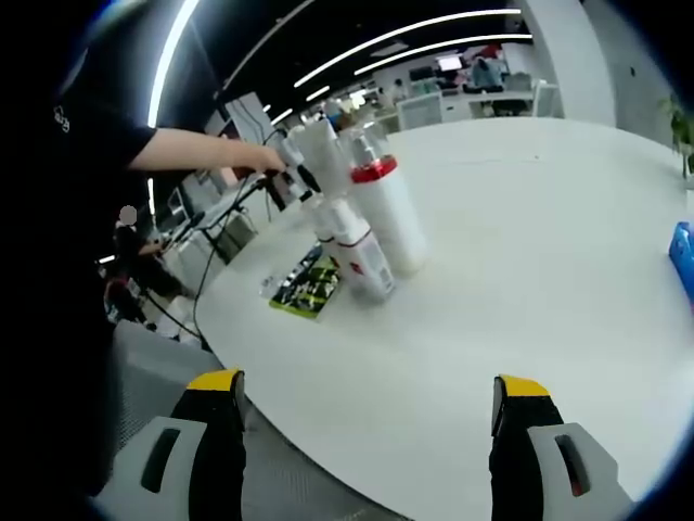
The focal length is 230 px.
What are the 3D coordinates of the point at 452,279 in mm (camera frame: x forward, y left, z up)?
(226, -96, -10)

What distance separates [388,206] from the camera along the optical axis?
204mm

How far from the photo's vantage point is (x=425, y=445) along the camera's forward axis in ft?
0.40

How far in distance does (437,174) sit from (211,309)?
22.20 inches

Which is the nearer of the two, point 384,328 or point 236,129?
point 384,328

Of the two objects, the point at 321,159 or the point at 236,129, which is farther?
the point at 236,129

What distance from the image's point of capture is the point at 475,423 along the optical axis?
0.12 metres

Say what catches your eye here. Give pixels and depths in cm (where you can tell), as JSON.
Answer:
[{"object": "blue pack", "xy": [683, 255]}, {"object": "shorter white bottle", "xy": [363, 258], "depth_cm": 20.6}, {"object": "red band", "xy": [375, 169]}]

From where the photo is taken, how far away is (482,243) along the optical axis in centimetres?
24.4

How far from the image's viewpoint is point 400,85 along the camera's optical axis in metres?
3.61

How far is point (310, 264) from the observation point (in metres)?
0.36

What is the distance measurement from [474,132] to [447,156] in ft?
0.86

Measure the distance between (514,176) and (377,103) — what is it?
500.0 cm

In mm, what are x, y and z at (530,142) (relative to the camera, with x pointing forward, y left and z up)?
(411, -449, 336)

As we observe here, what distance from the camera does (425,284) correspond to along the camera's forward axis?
0.24 meters

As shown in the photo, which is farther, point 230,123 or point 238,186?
point 238,186

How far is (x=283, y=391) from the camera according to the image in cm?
20.3

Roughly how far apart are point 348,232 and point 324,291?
0.12 m
